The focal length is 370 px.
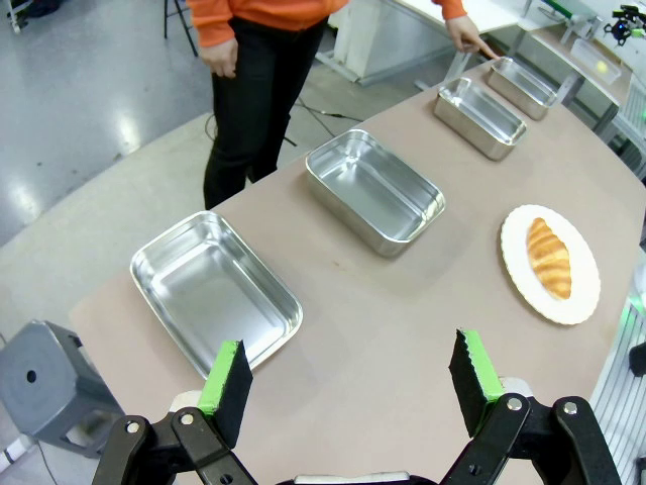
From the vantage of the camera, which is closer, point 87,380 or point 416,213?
point 416,213

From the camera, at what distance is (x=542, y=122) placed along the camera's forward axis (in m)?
0.756

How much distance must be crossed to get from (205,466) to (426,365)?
15.46 inches

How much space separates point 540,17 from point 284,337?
1946 mm

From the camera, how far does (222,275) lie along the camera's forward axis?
1.453 ft

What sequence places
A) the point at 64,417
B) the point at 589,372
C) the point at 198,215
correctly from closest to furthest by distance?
the point at 198,215, the point at 589,372, the point at 64,417

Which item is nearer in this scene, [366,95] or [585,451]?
[585,451]

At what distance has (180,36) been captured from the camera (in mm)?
2216

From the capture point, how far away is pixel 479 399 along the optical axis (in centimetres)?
10.3

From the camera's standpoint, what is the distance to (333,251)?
48.5 cm

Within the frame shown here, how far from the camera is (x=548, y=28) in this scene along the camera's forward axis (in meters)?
1.276

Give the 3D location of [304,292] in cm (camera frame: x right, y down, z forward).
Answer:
(-2.3, 5.5, 45.1)

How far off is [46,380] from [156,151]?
50.52 inches

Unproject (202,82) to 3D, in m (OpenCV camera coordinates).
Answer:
(-0.725, -0.994, 1.969)

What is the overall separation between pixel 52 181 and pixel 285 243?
168.1cm

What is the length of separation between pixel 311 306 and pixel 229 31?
60.4cm

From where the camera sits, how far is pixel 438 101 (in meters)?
0.638

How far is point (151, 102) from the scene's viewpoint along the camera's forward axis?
1829mm

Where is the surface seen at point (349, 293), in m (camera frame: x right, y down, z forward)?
(0.034, 0.058, 0.460)

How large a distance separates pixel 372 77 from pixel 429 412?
86.00 inches

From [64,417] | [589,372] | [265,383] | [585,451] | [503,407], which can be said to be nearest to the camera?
[585,451]

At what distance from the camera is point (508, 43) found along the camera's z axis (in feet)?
8.561

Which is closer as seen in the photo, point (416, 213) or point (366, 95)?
point (416, 213)
